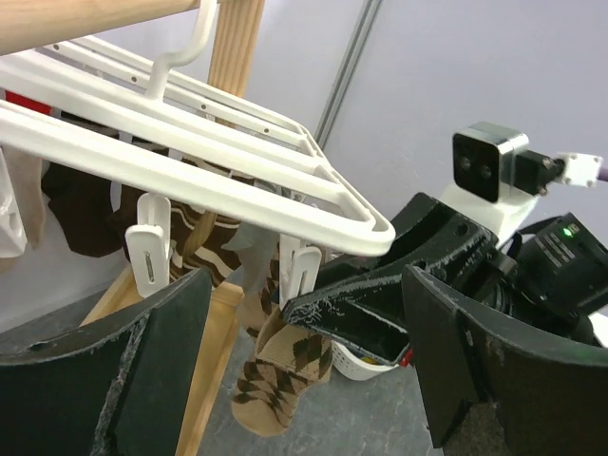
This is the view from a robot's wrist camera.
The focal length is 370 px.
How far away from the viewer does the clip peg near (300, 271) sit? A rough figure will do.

20 centimeters

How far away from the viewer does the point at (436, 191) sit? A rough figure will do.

85 centimeters

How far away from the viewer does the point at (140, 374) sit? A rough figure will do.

9 centimeters

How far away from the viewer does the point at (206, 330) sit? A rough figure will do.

70 centimeters

